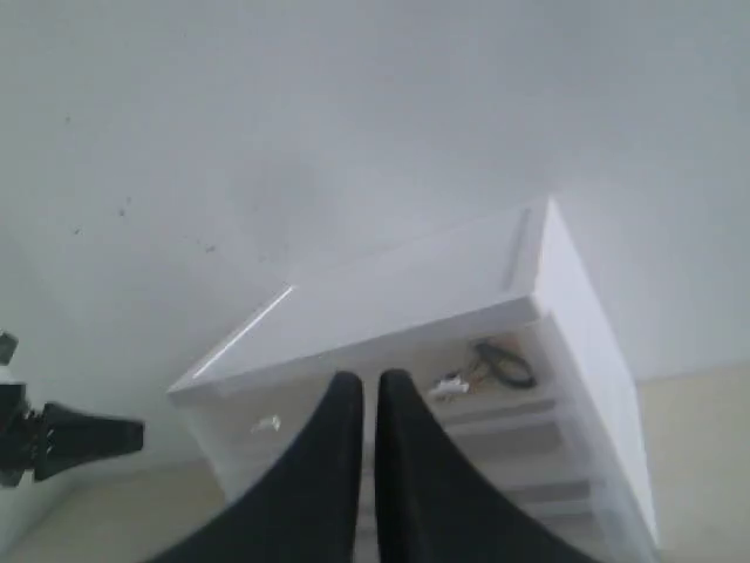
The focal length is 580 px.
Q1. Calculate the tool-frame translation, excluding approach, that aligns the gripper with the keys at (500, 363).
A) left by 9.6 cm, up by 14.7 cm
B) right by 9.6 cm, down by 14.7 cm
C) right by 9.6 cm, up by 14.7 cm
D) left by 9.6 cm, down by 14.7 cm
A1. B

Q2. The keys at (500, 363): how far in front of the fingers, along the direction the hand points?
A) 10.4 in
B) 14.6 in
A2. A

